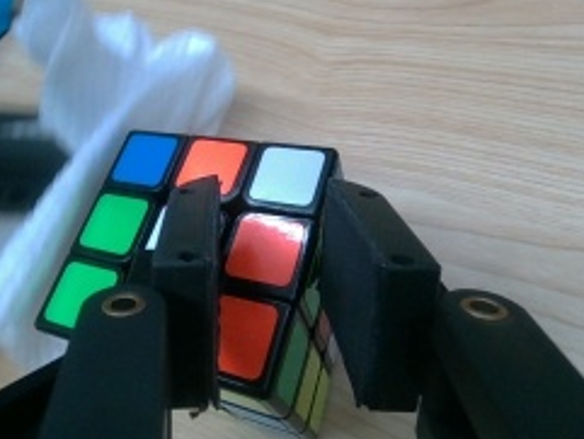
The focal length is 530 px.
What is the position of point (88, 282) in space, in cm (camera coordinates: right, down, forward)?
(-3.9, 1.2, 9.6)

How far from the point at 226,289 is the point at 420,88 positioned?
13.0 cm

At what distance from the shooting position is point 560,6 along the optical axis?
7.88 inches

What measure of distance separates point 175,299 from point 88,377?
0.019 meters

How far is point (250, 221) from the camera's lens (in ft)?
0.318

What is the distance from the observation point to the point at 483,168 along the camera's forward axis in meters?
0.173

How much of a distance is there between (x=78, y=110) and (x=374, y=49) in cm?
12.2

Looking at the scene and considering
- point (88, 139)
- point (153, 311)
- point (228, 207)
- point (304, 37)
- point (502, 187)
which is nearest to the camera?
point (153, 311)

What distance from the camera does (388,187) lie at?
0.176m

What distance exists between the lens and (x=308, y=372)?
0.103m

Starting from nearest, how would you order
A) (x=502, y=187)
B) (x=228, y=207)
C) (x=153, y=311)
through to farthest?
(x=153, y=311)
(x=228, y=207)
(x=502, y=187)

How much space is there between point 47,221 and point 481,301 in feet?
0.330

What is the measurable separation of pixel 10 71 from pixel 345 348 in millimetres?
245

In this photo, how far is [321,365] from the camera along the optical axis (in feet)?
0.380

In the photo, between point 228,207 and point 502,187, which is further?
point 502,187

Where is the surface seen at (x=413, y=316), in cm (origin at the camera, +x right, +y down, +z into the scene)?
(1.6, 1.3, 7.6)

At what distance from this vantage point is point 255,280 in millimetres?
92

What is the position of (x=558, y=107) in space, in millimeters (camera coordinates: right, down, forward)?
(84, -36, 179)

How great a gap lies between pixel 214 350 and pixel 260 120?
0.138m

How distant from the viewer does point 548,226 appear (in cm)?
16.0

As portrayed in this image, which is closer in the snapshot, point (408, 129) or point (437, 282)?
point (437, 282)

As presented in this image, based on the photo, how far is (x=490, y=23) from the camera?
0.203m
